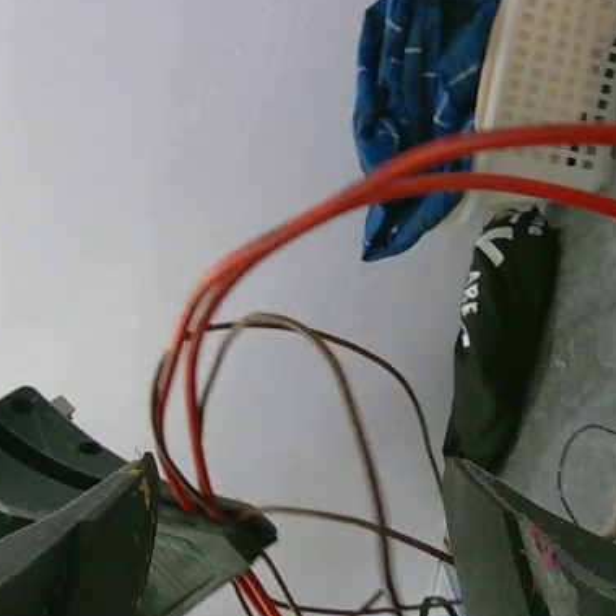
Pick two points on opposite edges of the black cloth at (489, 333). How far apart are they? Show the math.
Actual size: about 7.3 cm
Endpoints: (460, 327), (540, 346)
Size in the image = sqrt((540 - 460)^2 + (346 - 327)^2) = 82 px
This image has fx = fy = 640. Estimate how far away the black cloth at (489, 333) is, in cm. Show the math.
Distance from the camera = focal length * actual size / size in the image = 640 * 7.3 / 82 = 57.0 cm
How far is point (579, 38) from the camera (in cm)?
43.2
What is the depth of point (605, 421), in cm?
42.0
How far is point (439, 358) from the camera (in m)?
0.74
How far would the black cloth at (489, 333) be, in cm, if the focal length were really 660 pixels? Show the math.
Distance from the camera = focal length * actual size / size in the image = 660 * 7.3 / 82 = 58.8 cm
